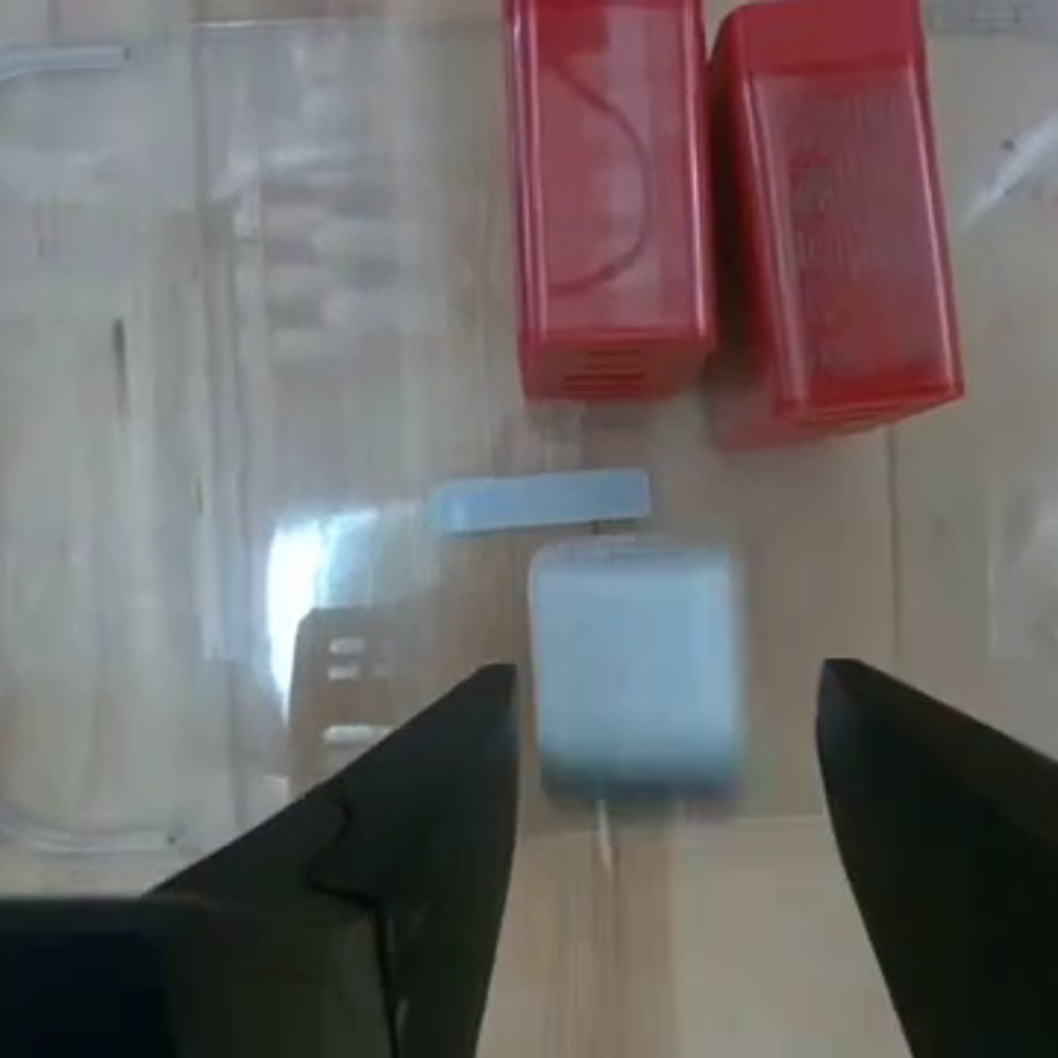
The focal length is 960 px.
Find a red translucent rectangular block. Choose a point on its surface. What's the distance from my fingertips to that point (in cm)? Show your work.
Where the fingertips would meet: at (682, 706), depth ≈ 11.0 cm
Red translucent rectangular block: at (618, 312), depth ≈ 12.4 cm
Ahead = object depth - fingertip depth = 12.4 - 11.0 = 1.4 cm
Right of the fingertips ≈ -0.7 cm
Down from the fingertips ≈ -4.9 cm
Straight-line distance = sqrt(ahead^2 + right^2 + down^2) = sqrt(1.4^2 + (-0.7)^2 + (-4.9)^2) = 5.1 cm
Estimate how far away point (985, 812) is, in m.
0.070
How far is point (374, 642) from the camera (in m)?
0.171
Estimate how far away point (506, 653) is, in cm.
17.3
